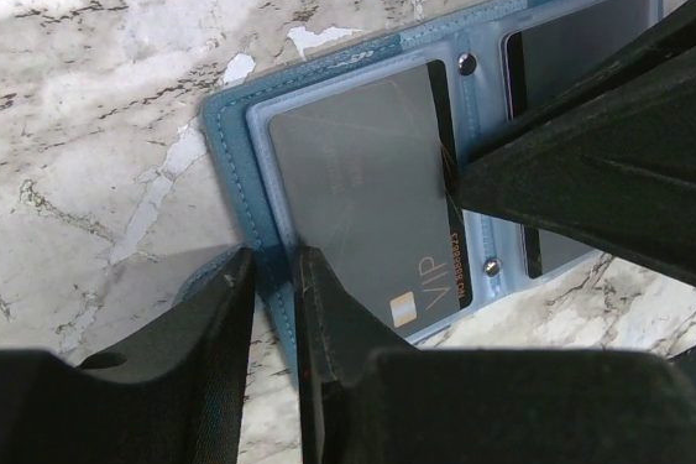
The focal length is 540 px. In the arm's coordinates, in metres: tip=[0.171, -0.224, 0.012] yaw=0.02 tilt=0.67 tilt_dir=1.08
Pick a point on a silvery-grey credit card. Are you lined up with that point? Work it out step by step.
Silvery-grey credit card: pixel (362, 141)
Going straight down, the gripper lands at: (271, 254)
Error right in the picture ~ 0.028 m
Error up in the picture ~ 0.029 m
Picture right, in the arm's axes = (cos(yaw), sin(yaw)) = (cos(0.02), sin(0.02)) = (1.000, 0.020)
Picture up, in the arm's axes = (-sin(yaw), cos(yaw)) = (-0.020, 1.000)
Move = error right * picture right + error up * picture up = 0.028 * (1.000, 0.020) + 0.029 * (-0.020, 1.000) = (0.027, 0.030) m
Goal = tip + move = (0.171, -0.224) + (0.027, 0.030) = (0.198, -0.194) m
Length of the move = sqrt(0.027**2 + 0.030**2) = 0.040 m
Lined up (within 0.02 m)? 0.040 >= 0.02, so no
